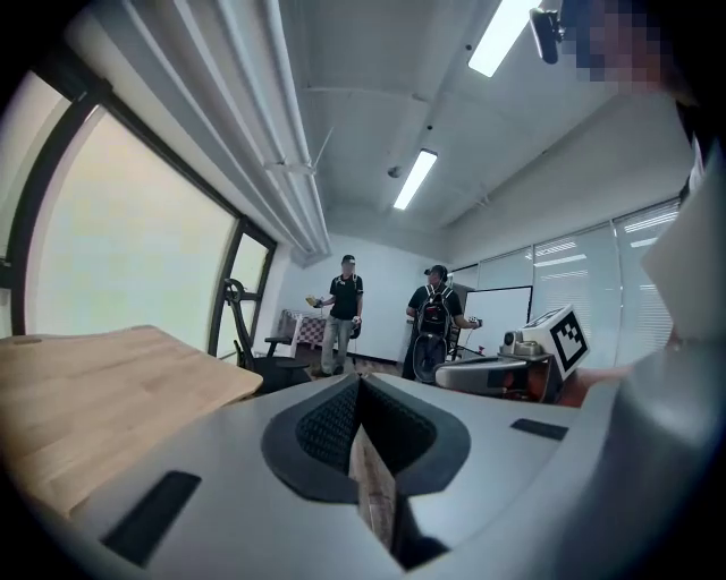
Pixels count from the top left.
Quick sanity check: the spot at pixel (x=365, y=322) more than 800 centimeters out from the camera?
no
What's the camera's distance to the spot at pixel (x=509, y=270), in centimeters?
Its depth is about 196.7 centimeters.
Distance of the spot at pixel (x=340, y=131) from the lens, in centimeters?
Depth: 175.6 centimeters.
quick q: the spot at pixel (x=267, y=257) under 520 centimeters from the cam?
yes
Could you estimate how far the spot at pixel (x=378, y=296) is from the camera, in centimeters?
Roughly 343.9 centimeters from the viewpoint.
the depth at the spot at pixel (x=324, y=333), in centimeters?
Depth: 248.0 centimeters.
